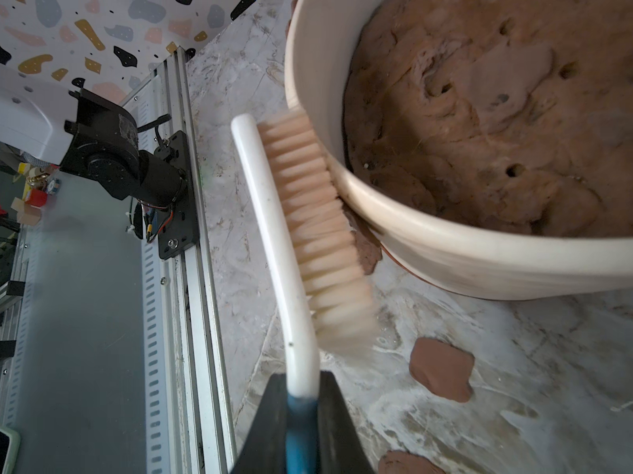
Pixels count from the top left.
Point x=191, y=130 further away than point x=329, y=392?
yes
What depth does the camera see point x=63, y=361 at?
16.6 in
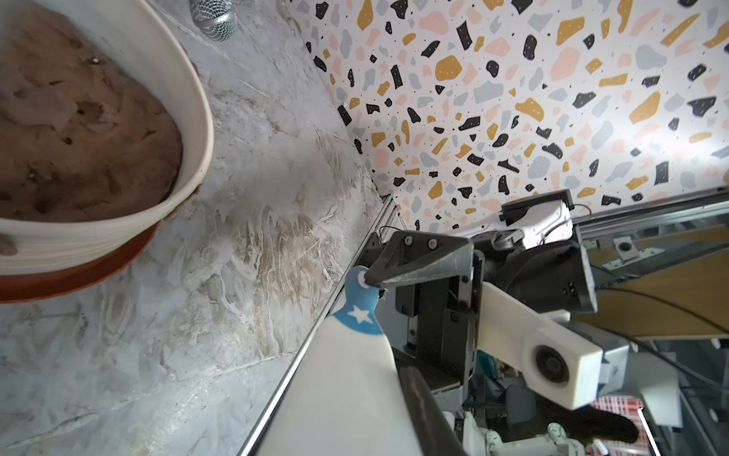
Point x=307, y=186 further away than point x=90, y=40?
yes
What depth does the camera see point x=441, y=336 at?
8.1 in
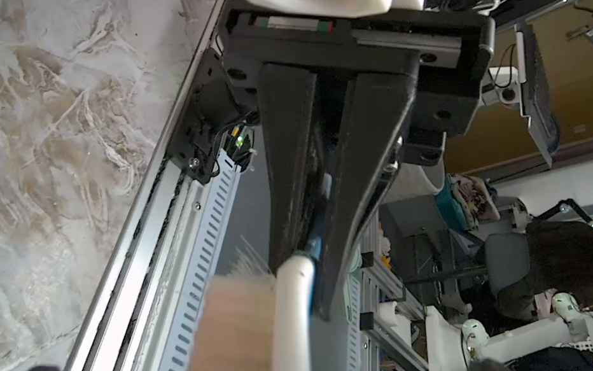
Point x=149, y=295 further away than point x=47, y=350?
yes
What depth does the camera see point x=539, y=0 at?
16.4 in
